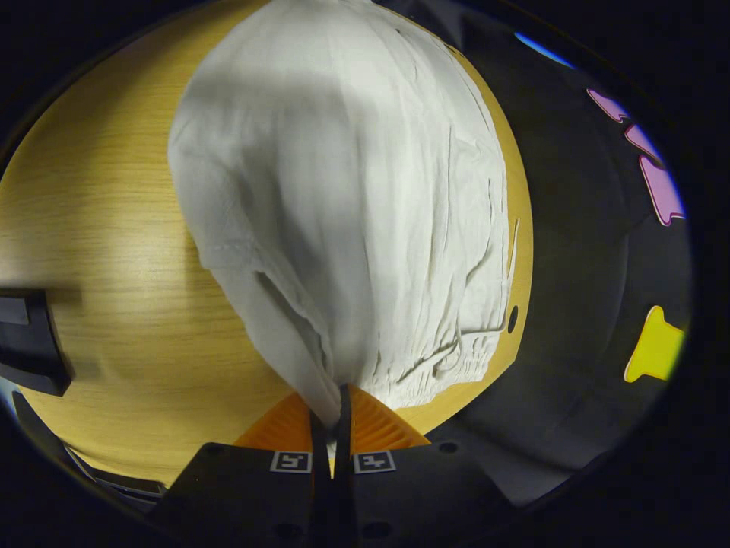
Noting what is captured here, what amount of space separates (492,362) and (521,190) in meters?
0.37

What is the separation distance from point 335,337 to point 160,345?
0.312 ft

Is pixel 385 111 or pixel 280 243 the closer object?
pixel 280 243

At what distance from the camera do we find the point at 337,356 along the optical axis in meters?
0.14

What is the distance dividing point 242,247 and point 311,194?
5.0cm

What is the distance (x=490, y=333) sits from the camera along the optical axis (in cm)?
26.2

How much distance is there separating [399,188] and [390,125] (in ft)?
0.20

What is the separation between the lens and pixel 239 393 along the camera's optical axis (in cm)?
10.3

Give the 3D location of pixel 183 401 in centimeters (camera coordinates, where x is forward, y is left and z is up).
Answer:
(8.1, 8.9, -7.4)

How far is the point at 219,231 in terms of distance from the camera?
89 mm

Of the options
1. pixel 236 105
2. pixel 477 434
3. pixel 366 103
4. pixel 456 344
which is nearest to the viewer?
pixel 236 105

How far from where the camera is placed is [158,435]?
67mm

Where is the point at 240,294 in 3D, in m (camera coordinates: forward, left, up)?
(0.098, 0.055, -0.010)

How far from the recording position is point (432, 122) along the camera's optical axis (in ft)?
0.63

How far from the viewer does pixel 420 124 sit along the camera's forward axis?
17.9 cm

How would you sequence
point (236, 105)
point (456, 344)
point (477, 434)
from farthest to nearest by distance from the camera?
1. point (477, 434)
2. point (456, 344)
3. point (236, 105)

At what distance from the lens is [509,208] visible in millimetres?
327

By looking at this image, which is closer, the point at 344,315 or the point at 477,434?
the point at 344,315

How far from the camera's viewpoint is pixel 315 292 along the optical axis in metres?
0.13

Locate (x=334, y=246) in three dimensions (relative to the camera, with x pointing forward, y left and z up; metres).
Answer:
(0.132, 0.017, 0.017)

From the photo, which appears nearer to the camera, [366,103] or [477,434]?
[366,103]

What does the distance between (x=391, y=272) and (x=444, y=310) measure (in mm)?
74

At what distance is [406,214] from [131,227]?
16.5 cm
